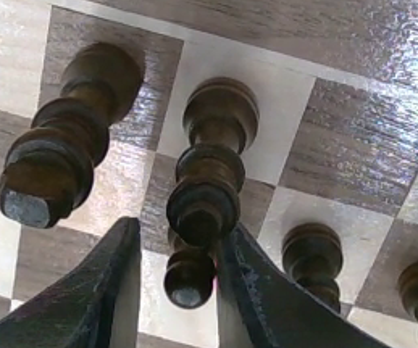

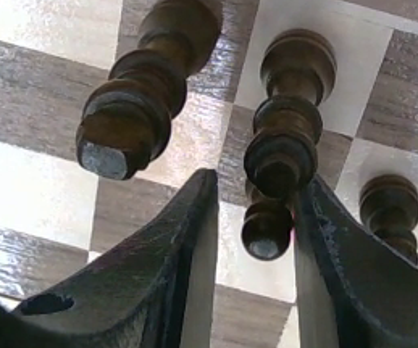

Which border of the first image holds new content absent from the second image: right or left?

right

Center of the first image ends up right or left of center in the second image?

right

